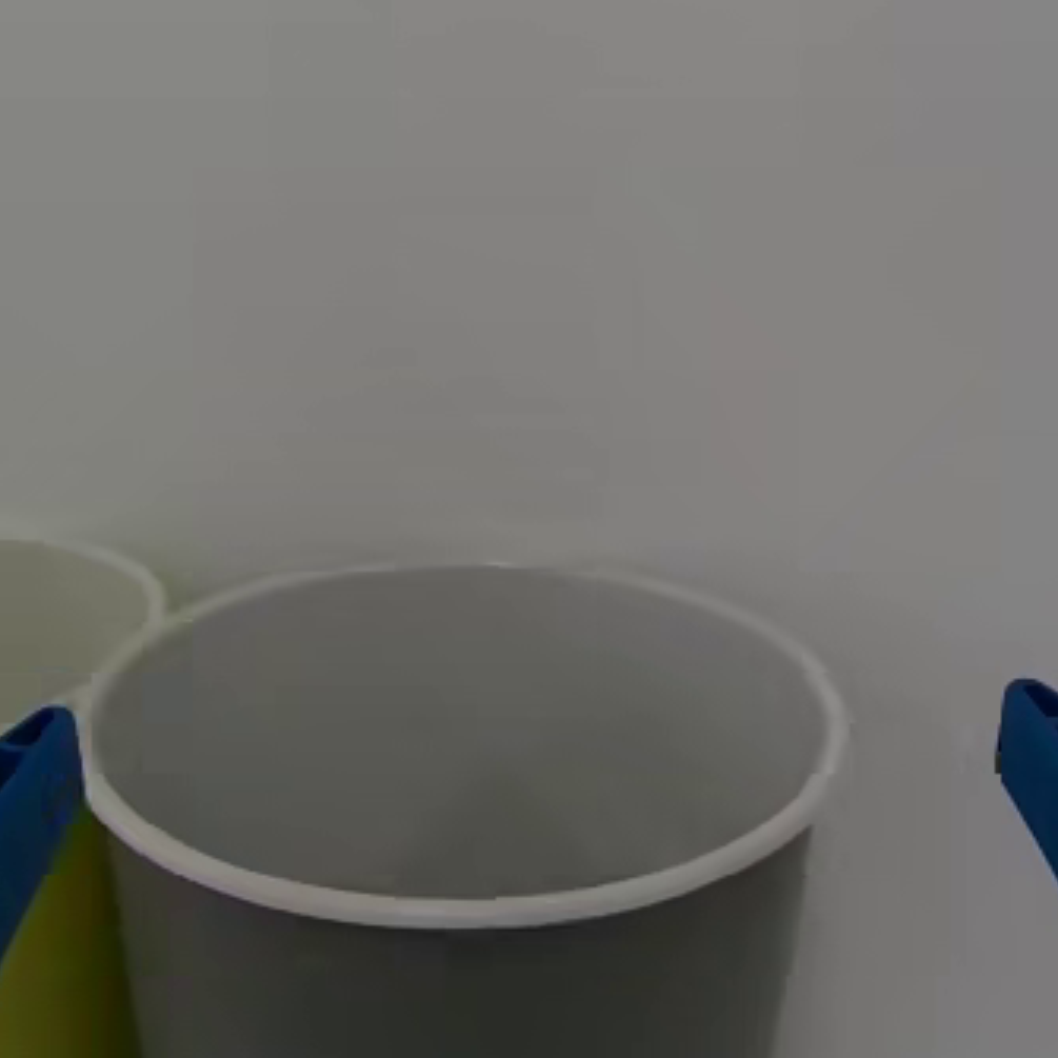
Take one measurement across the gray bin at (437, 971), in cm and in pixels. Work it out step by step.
Actual size: about 16.3 cm
Opposite edges: (134, 972), (784, 972)
Apparent size = 784 - 134 = 650 px
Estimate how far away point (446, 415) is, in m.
0.439
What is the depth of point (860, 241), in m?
0.404
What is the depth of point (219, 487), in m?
0.458
